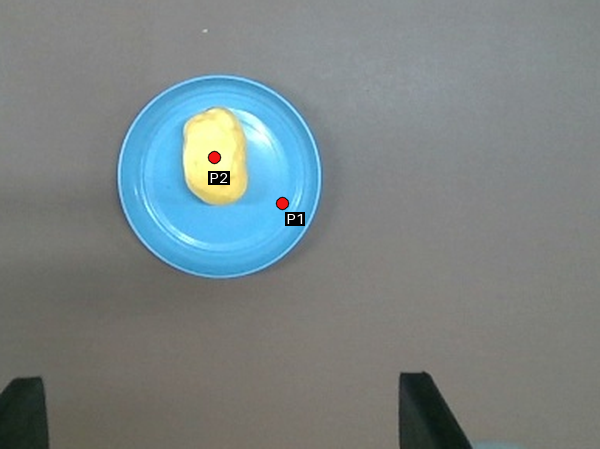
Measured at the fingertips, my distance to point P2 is 39.9 cm.
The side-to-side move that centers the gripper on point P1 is 3.5 cm to the right.
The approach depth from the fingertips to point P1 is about 42.9 cm.
